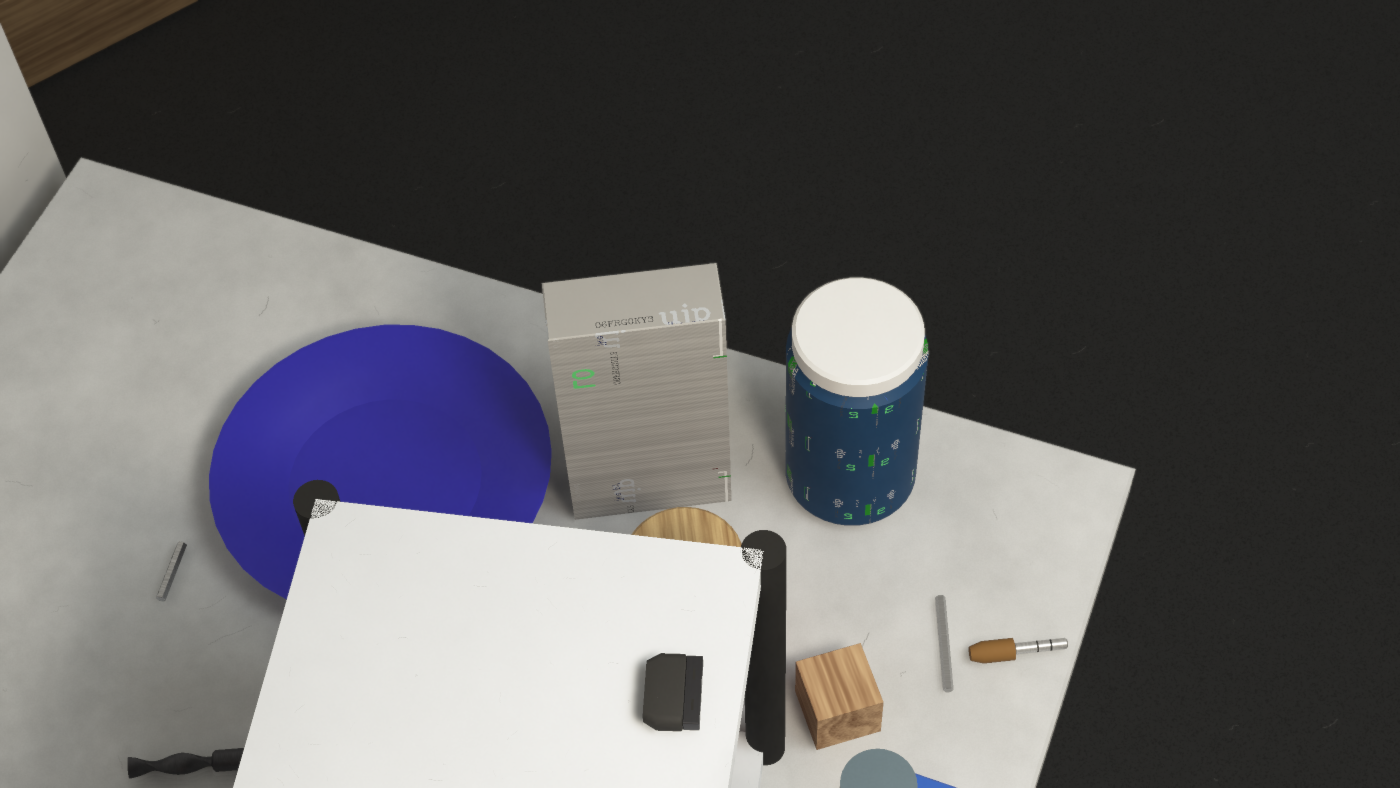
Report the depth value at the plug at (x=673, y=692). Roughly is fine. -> Estimated at 3 ft.
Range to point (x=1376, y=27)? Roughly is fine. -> I'd say 8 ft.
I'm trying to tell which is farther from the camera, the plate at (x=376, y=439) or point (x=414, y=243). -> Point (x=414, y=243) is deeper.
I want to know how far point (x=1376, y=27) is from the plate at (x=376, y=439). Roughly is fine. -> About 5 ft.
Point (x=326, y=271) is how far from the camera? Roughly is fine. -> Its depth is about 4 ft.
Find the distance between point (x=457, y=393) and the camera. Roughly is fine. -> Its depth is about 4 ft.
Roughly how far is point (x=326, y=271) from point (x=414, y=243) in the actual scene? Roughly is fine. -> They're about 3 ft apart.
